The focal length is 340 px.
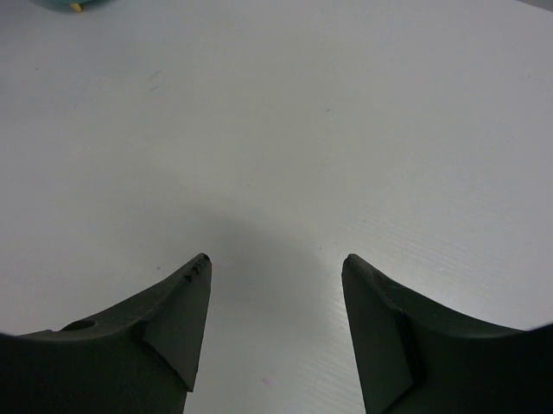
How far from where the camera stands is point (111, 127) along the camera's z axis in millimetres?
343

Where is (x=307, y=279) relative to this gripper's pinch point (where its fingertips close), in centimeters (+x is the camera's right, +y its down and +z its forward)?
(2.5, 3.9, 15.3)

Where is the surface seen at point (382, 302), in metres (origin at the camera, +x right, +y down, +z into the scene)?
(0.028, 0.025, 0.093)

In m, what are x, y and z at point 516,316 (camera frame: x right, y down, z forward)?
(0.199, 0.090, 0.284)

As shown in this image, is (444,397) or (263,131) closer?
(444,397)

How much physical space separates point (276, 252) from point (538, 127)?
27.0 cm

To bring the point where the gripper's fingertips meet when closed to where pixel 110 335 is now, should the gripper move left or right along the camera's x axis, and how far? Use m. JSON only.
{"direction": "left", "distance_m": 0.031}

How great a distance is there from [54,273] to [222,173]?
185 mm

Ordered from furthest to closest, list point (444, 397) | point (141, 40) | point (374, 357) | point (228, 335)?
point (141, 40)
point (228, 335)
point (374, 357)
point (444, 397)

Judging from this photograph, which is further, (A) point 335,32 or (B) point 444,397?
(A) point 335,32

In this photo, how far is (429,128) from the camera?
32.0 cm

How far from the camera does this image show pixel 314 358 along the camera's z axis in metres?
0.289

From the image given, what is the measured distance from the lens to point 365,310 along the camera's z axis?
110mm

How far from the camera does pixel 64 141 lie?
1.127 feet

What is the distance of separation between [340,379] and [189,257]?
0.169m

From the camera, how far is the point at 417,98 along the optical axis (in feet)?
1.069

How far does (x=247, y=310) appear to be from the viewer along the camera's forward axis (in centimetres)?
30.0

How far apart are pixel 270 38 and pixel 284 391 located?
33.8cm

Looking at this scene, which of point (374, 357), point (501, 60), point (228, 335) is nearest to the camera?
point (374, 357)

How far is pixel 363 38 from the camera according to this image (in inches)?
13.45

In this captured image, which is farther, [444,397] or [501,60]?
[501,60]

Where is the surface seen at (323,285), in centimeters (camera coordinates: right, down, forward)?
(3.8, 6.8, 30.0)

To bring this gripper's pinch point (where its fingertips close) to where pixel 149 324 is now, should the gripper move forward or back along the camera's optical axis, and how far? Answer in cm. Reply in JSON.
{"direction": "back", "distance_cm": 7.0}

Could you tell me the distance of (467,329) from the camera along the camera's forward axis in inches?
2.67

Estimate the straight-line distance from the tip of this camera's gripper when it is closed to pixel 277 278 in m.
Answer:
0.160

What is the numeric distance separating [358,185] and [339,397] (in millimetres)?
183

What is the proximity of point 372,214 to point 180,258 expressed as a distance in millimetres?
181
